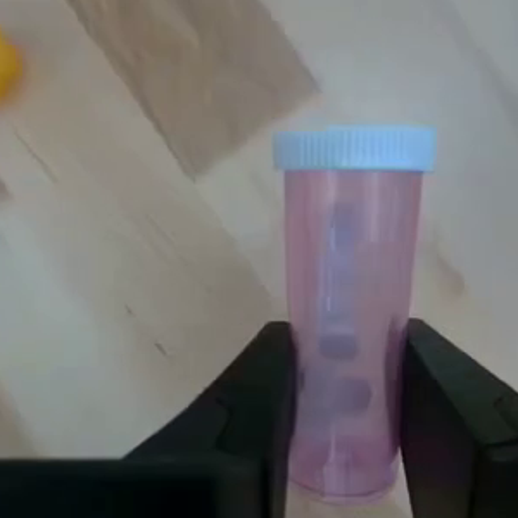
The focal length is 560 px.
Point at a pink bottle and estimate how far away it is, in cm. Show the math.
Pixel: (347, 301)
Edge pixels: (354, 126), (354, 499)
Apparent size = 499 - 126 = 373 px
True size ≈ 5.9 cm
Depth = focal length · true size / apparent size = 560 · 5.9 / 373 = 8.9 cm
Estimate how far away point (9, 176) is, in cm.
15.0
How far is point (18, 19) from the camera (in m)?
0.15
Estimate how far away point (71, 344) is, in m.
0.15
